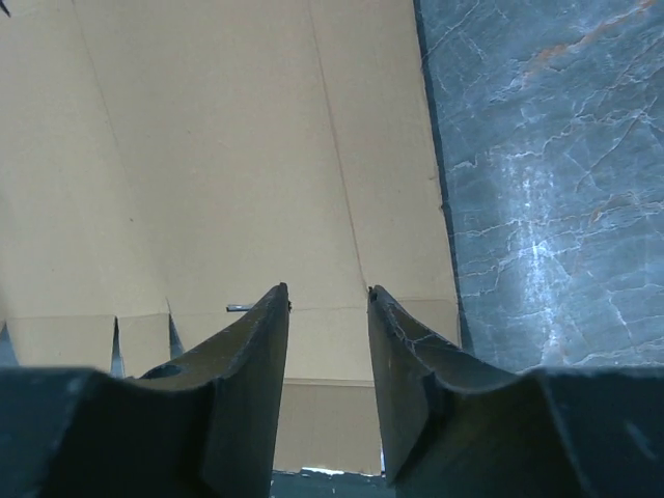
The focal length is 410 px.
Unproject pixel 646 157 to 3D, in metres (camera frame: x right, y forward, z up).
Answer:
(0.160, 0.203, 0.047)

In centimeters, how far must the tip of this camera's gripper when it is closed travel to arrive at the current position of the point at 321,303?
14.7

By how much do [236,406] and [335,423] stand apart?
25.0 centimetres

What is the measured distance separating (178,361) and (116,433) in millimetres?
46

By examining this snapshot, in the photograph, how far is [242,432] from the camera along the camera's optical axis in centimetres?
7.4

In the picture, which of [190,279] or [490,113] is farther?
[190,279]

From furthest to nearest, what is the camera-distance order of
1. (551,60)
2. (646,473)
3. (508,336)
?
(508,336) > (551,60) > (646,473)

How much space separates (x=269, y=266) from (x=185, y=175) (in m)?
0.093

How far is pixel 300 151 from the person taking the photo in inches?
10.49

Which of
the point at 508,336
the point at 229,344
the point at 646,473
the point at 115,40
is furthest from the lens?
the point at 115,40

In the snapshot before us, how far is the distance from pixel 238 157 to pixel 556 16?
20.3cm

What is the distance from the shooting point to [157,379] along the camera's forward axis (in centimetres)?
6.8

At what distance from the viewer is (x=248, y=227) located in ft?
0.975

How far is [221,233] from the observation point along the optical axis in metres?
0.307

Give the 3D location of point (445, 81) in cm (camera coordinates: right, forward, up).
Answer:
(6.4, 22.5, 9.4)

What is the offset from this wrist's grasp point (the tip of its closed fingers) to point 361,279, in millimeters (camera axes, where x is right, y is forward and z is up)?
(22, 129, -3)

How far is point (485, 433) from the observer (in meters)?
0.048

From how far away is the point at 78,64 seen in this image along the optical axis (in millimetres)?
308

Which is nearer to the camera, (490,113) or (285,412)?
(490,113)

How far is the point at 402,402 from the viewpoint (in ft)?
0.272

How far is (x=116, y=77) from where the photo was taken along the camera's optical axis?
299 millimetres

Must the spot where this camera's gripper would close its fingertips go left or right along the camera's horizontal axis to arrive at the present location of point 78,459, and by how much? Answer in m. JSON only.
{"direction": "left", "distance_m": 0.019}

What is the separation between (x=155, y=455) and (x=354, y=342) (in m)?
0.255

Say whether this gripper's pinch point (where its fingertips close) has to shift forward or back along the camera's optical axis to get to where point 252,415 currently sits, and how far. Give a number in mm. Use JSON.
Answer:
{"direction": "back", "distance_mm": 66}

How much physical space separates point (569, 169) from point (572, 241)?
0.040 metres

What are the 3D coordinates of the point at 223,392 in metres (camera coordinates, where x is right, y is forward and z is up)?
(-0.017, 0.062, -0.022)

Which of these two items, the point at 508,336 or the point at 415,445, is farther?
the point at 508,336
